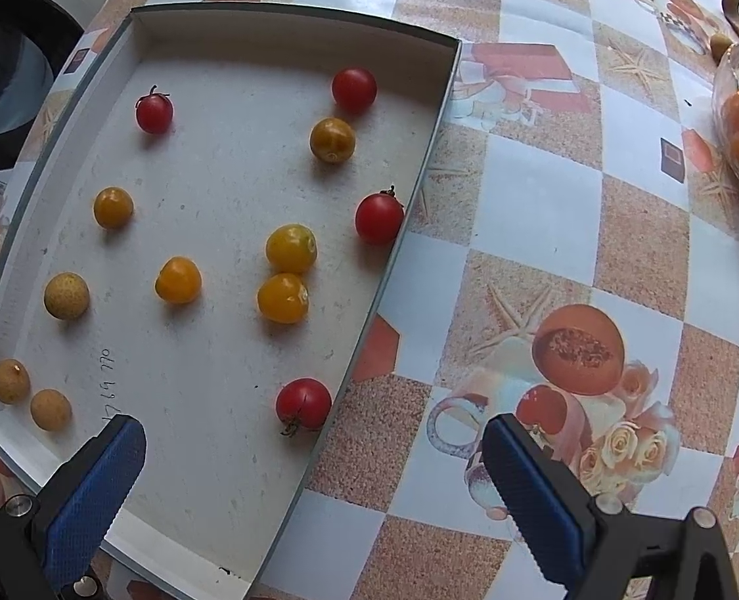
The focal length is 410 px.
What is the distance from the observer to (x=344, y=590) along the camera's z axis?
0.536 feet

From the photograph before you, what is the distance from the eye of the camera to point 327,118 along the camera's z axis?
0.17 meters

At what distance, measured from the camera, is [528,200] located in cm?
18.4

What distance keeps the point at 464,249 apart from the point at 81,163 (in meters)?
0.23

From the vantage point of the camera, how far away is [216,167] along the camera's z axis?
191 mm

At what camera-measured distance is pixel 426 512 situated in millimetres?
168

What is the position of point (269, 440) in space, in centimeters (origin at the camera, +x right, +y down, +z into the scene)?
(-4.4, 6.4, 17.2)

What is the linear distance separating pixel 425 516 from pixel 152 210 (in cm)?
20.8

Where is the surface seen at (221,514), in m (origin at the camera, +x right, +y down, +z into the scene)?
(-0.069, 0.106, 0.169)

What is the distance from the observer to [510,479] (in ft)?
0.29

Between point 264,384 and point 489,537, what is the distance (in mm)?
132

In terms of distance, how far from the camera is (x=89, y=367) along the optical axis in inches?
7.11

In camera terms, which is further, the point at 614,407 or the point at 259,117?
the point at 259,117

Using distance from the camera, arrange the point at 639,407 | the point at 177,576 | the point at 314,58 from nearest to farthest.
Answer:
the point at 177,576, the point at 639,407, the point at 314,58

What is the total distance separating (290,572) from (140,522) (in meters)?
0.09

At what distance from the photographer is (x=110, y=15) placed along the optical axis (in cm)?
22.3

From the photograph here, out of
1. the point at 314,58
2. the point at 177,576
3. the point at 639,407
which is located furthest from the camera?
the point at 314,58

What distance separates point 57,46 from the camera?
13.95 inches

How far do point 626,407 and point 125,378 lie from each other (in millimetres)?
257

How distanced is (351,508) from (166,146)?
215 millimetres

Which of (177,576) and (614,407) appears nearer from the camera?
(177,576)

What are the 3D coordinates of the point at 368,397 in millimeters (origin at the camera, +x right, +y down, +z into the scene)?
(0, 43, 176)

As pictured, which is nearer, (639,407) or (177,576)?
(177,576)
